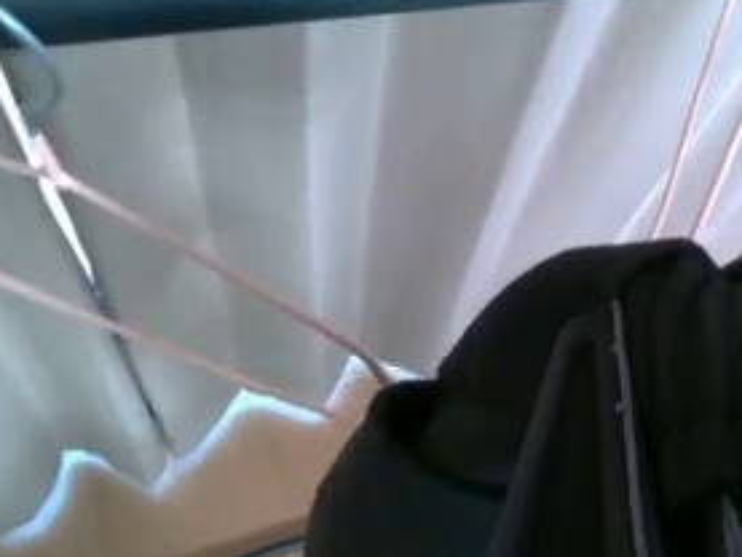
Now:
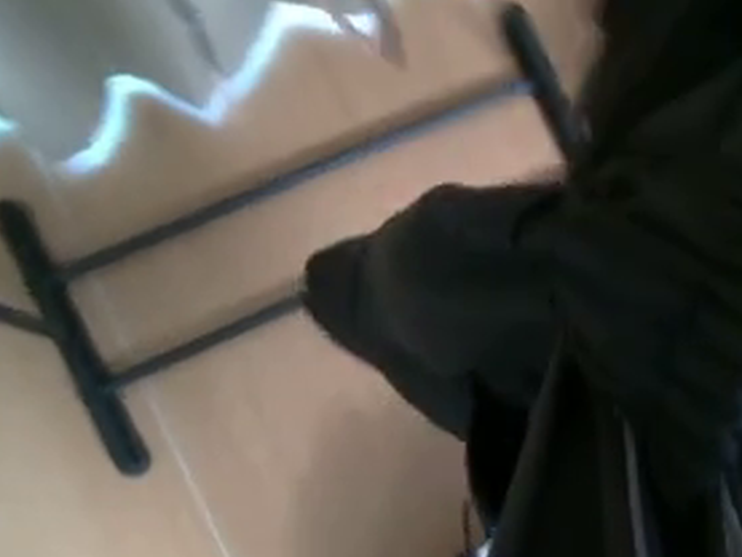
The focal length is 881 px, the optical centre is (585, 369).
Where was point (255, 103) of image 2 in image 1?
[201, 481]
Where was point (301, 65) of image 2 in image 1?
[251, 449]
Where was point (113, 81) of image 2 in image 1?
[64, 456]
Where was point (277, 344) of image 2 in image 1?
out of view
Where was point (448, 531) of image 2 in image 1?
out of view
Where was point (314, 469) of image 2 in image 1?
out of view
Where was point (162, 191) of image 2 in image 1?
out of view
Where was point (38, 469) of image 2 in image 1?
out of view
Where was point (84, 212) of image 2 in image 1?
out of view
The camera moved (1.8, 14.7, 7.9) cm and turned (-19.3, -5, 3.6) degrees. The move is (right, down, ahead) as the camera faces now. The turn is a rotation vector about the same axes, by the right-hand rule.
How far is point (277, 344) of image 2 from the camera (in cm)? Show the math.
In image 1: out of view, so can't triangulate
Depth ≈ 126.0 cm
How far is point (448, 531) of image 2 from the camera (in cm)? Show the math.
In image 1: out of view, so can't triangulate
Depth ≈ 127.5 cm
